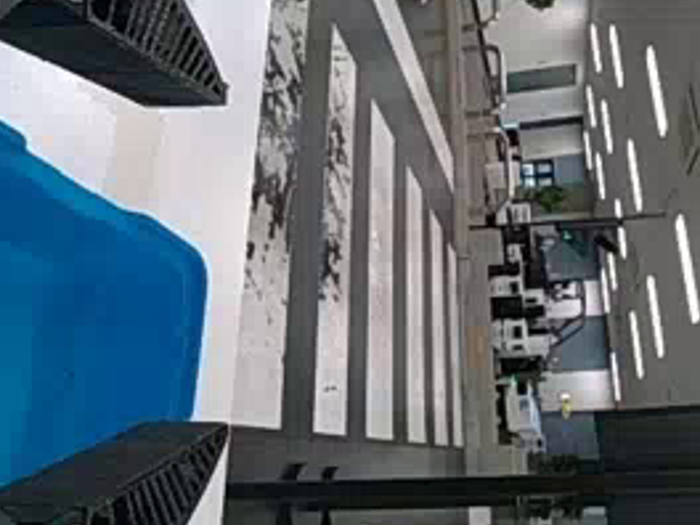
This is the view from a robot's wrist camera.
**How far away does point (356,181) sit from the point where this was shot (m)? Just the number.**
3.49

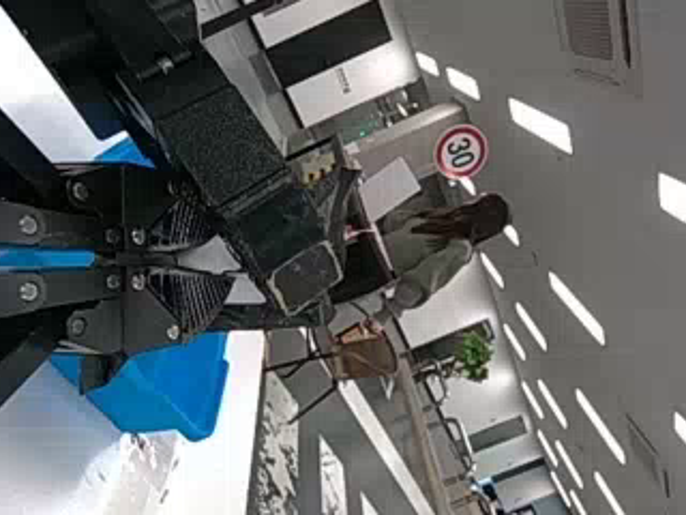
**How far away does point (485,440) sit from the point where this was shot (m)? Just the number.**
8.22

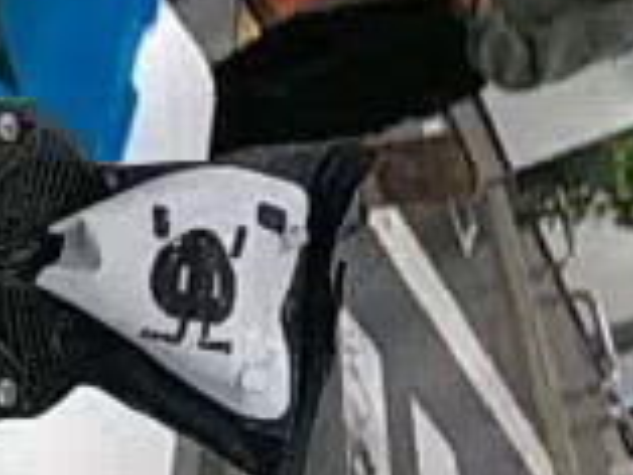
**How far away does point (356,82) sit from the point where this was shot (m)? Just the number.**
2.03

